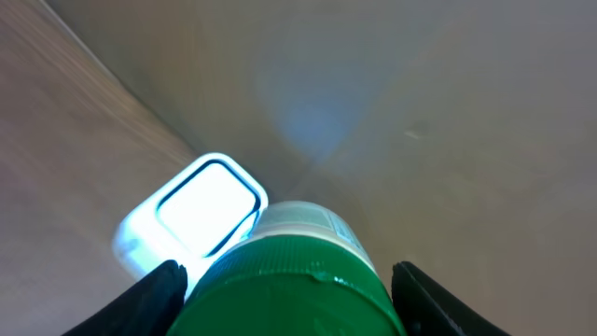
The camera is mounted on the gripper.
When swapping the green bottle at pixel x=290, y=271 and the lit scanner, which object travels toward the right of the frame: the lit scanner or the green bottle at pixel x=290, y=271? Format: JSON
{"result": "the lit scanner"}

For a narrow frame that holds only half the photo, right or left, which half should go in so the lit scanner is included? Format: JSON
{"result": "left"}

